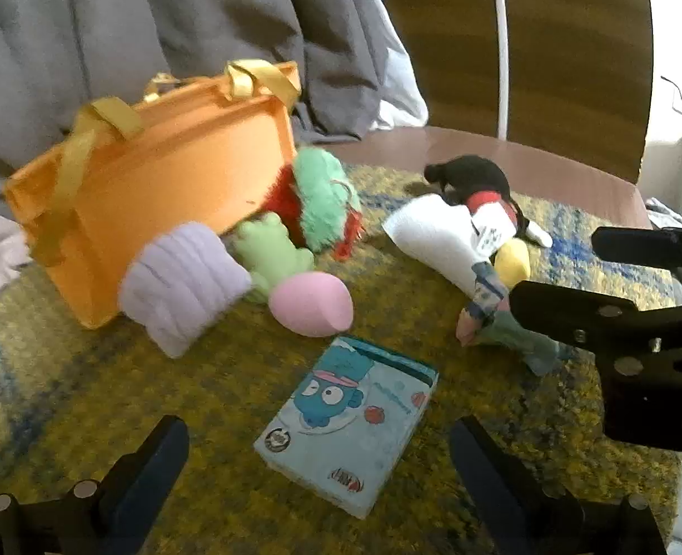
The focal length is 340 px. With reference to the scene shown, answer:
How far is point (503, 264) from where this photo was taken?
0.207m

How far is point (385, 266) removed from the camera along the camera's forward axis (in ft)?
0.806

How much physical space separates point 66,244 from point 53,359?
102 mm

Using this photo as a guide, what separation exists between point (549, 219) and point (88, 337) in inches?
16.59

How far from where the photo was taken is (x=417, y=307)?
210 mm

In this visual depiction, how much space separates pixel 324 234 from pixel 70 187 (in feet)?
0.592

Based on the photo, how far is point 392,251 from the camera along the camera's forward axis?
26.0 cm

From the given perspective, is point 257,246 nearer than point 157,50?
Yes

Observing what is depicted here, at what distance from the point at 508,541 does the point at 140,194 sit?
0.950 ft

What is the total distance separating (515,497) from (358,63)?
54.4cm

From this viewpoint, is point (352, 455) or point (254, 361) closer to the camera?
point (352, 455)

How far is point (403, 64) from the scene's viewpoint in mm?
516

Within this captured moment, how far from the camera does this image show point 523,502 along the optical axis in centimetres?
5.7

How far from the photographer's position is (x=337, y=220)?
0.830ft

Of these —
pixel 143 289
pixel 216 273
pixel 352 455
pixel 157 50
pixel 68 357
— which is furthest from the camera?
pixel 157 50

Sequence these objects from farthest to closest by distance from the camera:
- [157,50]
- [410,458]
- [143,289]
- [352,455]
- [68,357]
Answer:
1. [157,50]
2. [68,357]
3. [143,289]
4. [410,458]
5. [352,455]

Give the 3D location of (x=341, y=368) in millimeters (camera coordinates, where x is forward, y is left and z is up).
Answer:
(143, 0, -39)

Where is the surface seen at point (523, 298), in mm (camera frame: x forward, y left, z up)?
(113, -67, -6)

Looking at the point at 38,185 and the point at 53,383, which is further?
the point at 53,383

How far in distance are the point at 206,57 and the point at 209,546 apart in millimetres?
575

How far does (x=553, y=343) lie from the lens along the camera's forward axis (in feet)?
0.488

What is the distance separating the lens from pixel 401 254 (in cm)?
25.6

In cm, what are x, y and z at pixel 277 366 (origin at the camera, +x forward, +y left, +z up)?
(18.3, 3.5, -4.9)
